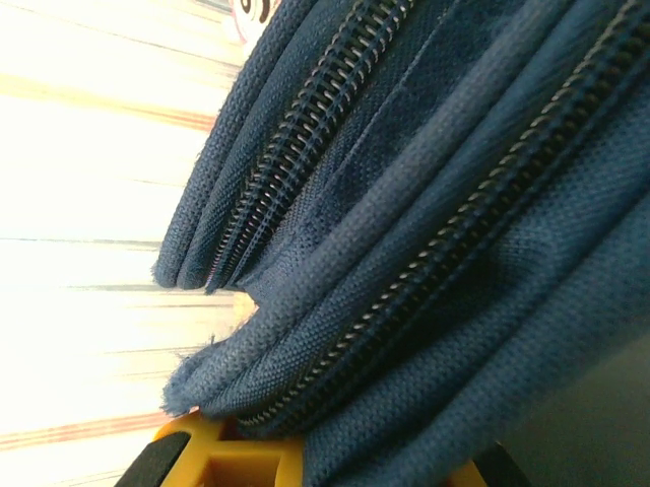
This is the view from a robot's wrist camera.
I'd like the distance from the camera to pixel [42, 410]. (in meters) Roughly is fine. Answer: 0.60 meters
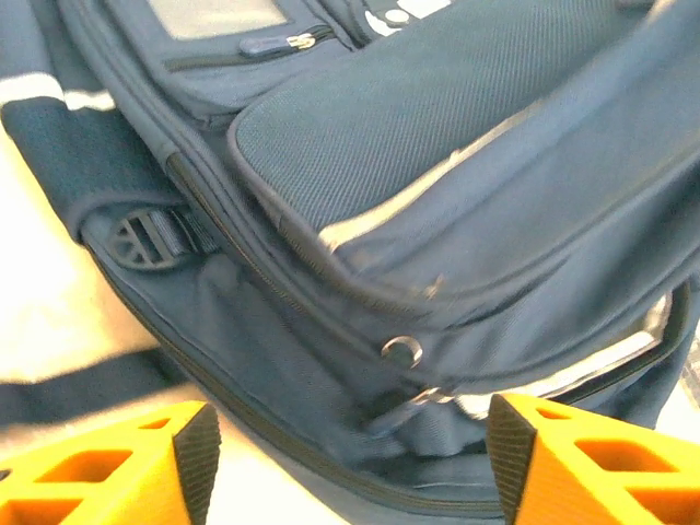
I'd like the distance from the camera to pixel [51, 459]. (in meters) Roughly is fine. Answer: 0.07 meters
